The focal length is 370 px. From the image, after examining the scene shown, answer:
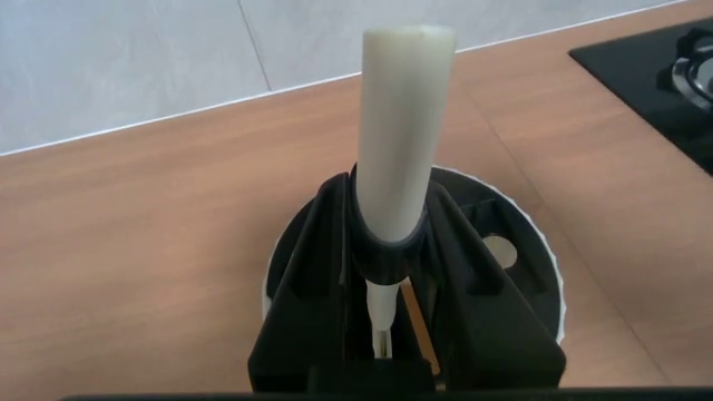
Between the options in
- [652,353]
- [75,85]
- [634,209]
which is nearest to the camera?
[652,353]

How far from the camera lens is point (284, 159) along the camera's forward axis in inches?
19.90

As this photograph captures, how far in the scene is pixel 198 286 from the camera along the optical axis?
39.3cm

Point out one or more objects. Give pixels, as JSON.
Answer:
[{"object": "utensil", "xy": [403, 123]}, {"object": "thin brown stick", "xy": [418, 323]}]

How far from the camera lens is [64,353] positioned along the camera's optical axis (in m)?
0.359

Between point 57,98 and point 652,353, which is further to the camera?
point 57,98

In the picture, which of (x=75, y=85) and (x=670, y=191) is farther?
(x=75, y=85)

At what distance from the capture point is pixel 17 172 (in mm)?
540

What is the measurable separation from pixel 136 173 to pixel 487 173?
48.5 centimetres

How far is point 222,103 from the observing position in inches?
24.32

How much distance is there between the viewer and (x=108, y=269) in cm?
41.7

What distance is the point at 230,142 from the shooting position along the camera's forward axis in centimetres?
54.0

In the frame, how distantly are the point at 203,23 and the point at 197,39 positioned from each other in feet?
0.084

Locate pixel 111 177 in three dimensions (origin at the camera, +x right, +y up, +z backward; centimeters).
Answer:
(-34.5, 4.4, -51.5)

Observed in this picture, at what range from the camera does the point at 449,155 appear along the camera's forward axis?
0.488 m

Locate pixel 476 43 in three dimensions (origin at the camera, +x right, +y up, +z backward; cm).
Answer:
(21.9, 29.3, -63.9)

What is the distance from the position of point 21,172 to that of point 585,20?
0.975m

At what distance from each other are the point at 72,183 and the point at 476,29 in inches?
26.71
